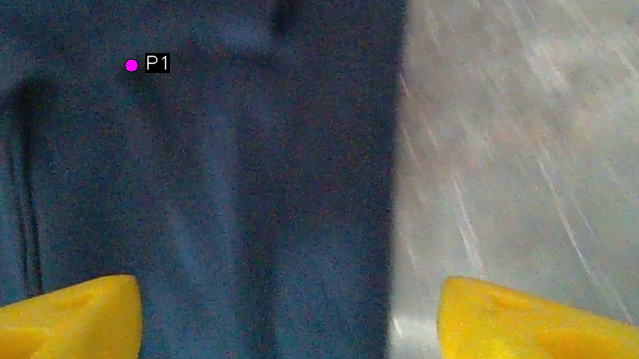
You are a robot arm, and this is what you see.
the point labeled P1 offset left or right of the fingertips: 49 millimetres to the left
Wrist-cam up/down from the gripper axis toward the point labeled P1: Up
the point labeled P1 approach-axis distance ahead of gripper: 77 millimetres
